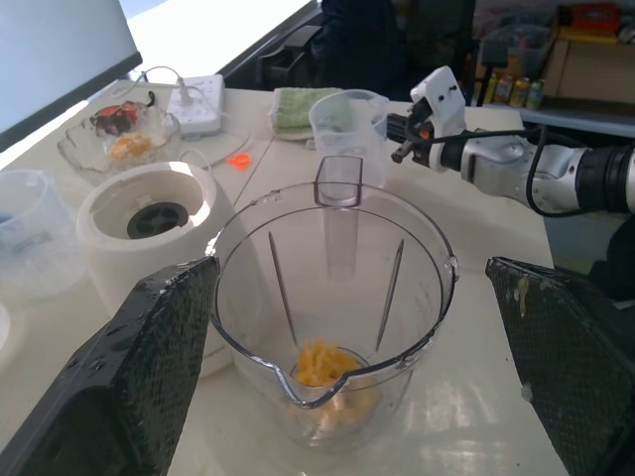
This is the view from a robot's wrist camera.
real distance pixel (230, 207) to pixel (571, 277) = 265 mm
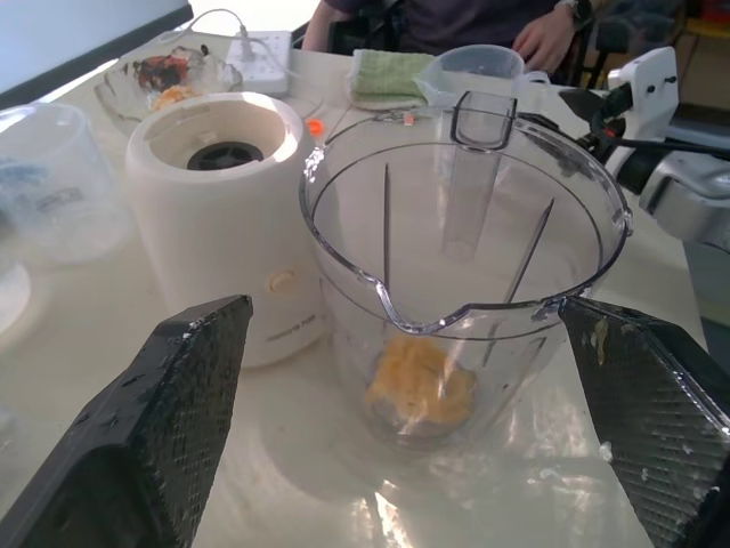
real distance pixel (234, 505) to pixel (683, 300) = 391 mm
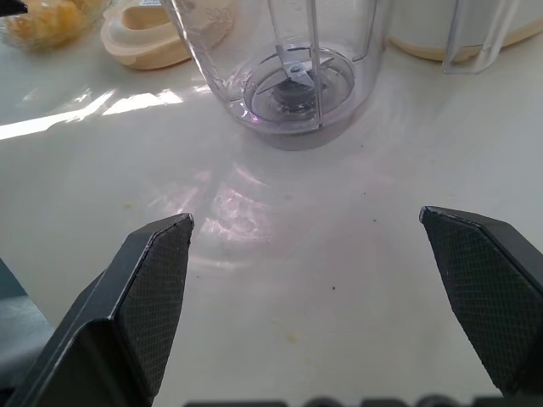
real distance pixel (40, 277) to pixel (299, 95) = 206 mm
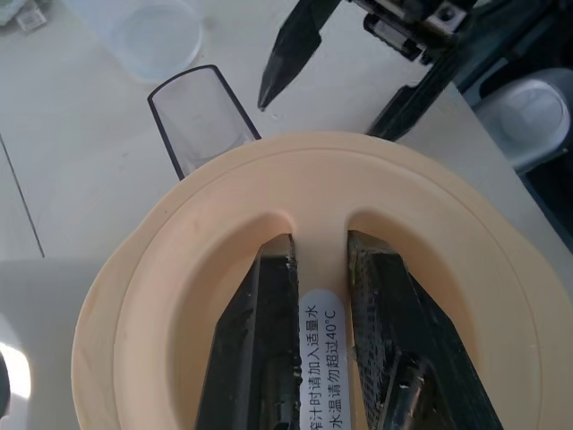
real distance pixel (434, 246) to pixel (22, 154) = 357 mm
